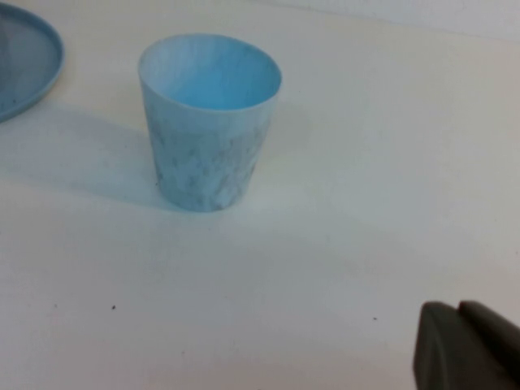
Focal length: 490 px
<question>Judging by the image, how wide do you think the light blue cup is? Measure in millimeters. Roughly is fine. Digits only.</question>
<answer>66</answer>
